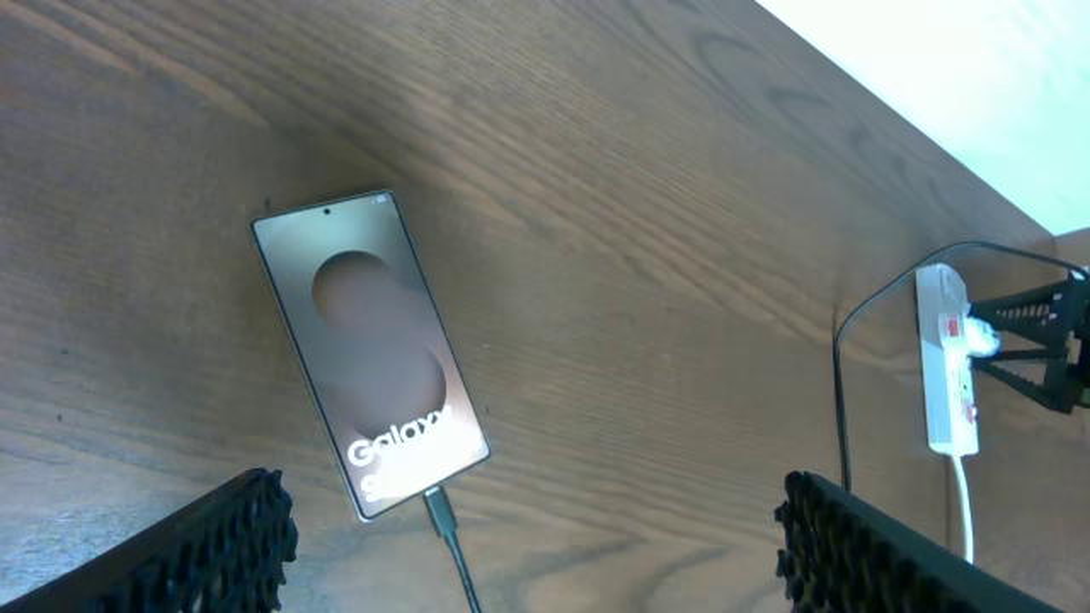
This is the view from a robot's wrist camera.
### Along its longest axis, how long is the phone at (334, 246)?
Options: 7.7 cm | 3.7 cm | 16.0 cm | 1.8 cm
16.0 cm

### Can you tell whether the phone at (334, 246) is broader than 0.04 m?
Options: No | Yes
Yes

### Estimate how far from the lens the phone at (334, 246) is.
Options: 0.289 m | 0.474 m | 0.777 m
0.289 m

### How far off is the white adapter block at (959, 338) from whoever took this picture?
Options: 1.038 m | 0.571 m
0.571 m

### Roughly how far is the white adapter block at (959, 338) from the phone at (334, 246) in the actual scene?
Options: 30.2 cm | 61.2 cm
61.2 cm

